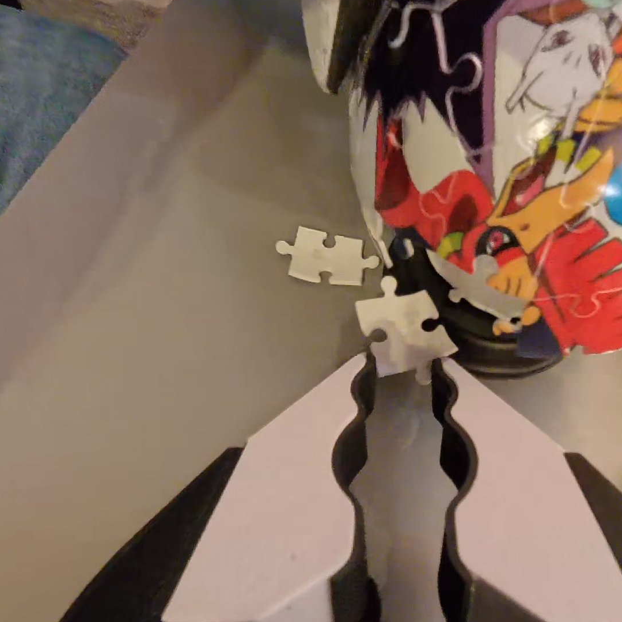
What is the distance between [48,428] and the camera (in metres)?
0.176

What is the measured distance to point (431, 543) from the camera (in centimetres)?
14.3

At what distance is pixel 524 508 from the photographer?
2.75 inches

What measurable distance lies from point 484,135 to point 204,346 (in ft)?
0.429

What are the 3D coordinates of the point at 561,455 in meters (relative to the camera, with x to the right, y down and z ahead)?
(0.050, 0.029, 0.081)

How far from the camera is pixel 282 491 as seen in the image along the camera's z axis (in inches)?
3.23

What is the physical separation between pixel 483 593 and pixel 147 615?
4.7 cm

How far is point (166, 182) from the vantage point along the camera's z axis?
9.33 inches

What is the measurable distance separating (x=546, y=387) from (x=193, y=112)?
0.209 metres

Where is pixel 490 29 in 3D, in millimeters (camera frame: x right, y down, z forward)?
(34, -51, 94)

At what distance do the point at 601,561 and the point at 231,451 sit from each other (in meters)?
0.071

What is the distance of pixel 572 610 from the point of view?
5.2 cm

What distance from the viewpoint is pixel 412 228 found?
114 millimetres

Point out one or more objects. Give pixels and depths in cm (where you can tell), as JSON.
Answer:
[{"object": "ball", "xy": [611, 104], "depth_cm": 8.3}, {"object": "black ring stand", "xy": [497, 356]}, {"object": "grey table", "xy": [121, 332], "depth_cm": 19.6}]

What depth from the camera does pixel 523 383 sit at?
0.173m
